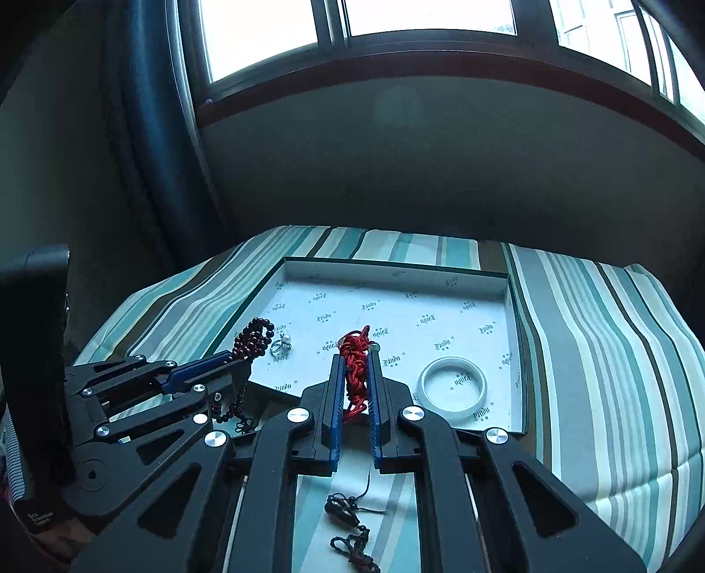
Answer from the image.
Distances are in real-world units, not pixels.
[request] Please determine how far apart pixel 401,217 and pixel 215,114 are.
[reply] 27.7 in.
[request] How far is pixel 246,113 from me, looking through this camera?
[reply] 24.9 in.
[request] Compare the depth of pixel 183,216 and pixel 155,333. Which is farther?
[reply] Pixel 183,216.
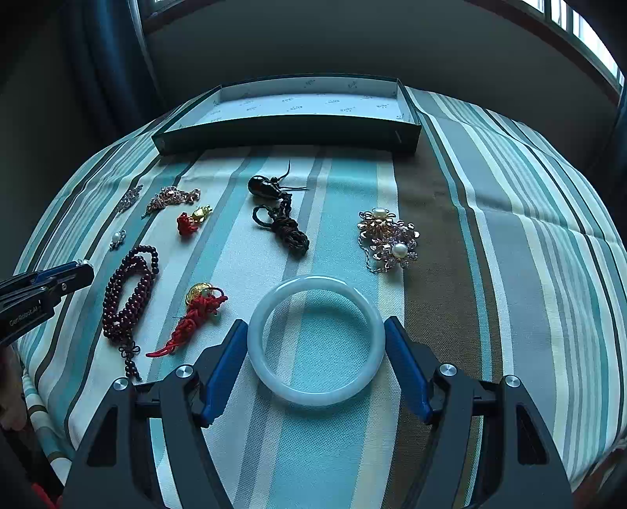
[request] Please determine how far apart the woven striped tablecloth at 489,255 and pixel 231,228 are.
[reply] 7.7 in.
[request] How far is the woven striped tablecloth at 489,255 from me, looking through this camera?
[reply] 5.7 in.
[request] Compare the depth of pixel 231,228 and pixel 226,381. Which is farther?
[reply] Pixel 231,228.
